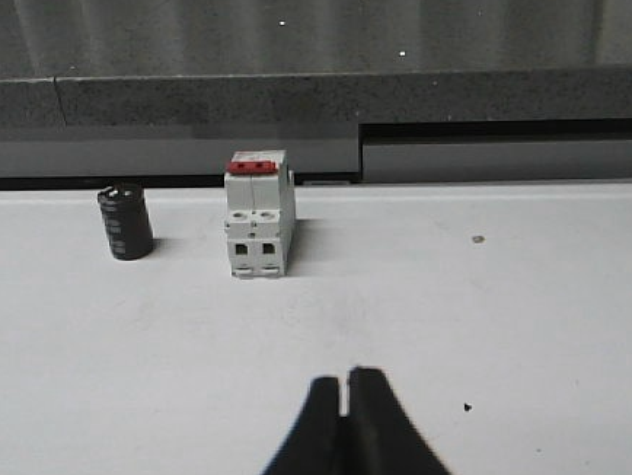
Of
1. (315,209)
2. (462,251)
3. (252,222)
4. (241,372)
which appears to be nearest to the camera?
(241,372)

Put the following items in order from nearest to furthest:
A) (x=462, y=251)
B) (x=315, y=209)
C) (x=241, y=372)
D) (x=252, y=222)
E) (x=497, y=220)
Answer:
1. (x=241, y=372)
2. (x=252, y=222)
3. (x=462, y=251)
4. (x=497, y=220)
5. (x=315, y=209)

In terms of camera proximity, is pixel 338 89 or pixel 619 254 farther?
pixel 338 89

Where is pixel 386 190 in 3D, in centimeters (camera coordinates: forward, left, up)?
(57.5, -5.7, 3.8)

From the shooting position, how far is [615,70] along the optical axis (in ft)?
1.640

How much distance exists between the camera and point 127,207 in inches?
19.09

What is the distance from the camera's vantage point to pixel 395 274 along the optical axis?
467 mm

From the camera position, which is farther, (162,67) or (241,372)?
(162,67)

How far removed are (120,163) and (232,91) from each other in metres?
0.122

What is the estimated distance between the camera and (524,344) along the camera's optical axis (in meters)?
0.396

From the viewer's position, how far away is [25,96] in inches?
21.87

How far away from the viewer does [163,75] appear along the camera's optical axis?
54.7cm

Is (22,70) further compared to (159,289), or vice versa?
(22,70)

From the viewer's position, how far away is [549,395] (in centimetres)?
36.0

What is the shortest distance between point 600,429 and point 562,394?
27 millimetres

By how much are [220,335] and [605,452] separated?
0.706 ft

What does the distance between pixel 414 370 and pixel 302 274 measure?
120 mm

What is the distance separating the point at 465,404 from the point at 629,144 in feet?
0.961

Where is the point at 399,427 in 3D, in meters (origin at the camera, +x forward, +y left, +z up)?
(0.093, -0.011, -0.025)

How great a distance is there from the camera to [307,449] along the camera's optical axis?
8.8 cm

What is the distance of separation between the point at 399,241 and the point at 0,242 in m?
0.295

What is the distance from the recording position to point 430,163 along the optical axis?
57.0cm

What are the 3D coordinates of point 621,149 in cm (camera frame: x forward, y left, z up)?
(54.8, -23.6, 6.8)
